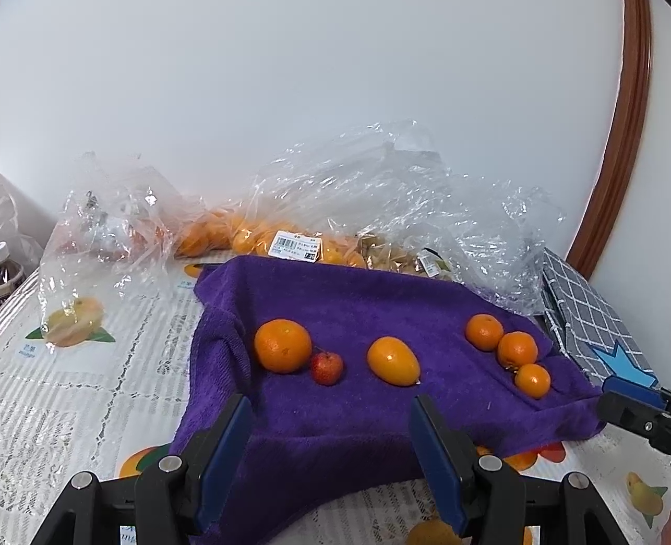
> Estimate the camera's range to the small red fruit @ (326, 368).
21.0 centimeters
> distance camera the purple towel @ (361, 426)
18.8 centimeters
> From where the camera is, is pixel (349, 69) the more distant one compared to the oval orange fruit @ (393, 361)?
yes
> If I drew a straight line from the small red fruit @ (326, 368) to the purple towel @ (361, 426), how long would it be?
4.6 centimeters
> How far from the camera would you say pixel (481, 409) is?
22.3 centimeters
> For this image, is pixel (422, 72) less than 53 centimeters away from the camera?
yes
